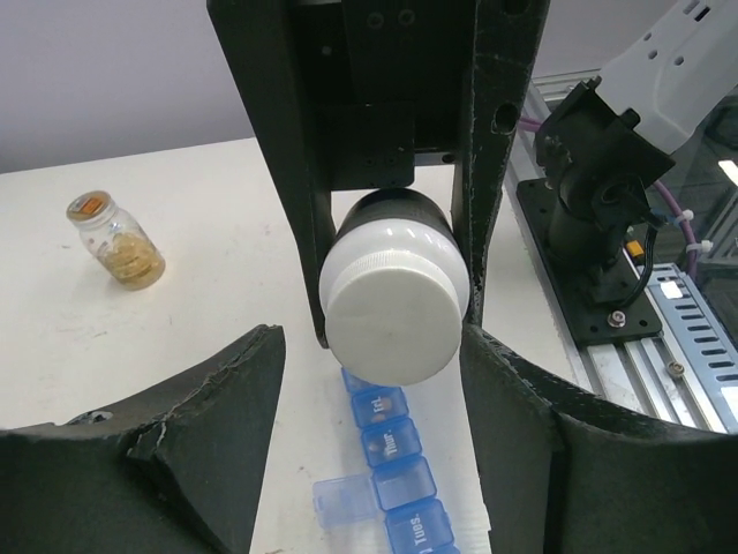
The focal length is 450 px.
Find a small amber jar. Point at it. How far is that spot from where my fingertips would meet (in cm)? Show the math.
Where the fingertips would meet: at (369, 336), depth ≈ 14.9 cm
Small amber jar: at (113, 237), depth ≈ 41.2 cm
Ahead = object depth − fingertip depth = 41.2 − 14.9 = 26.3 cm
Right of the fingertips ≈ -23.5 cm
Down from the fingertips ≈ -5.9 cm
Distance = √(ahead² + right² + down²) = √(26.3² + (-23.5)² + (-5.9)²) = 35.8 cm
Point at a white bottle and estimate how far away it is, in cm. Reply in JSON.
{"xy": [393, 276], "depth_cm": 12.2}
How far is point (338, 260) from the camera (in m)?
0.14
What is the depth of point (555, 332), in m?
0.37
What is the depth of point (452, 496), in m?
0.31
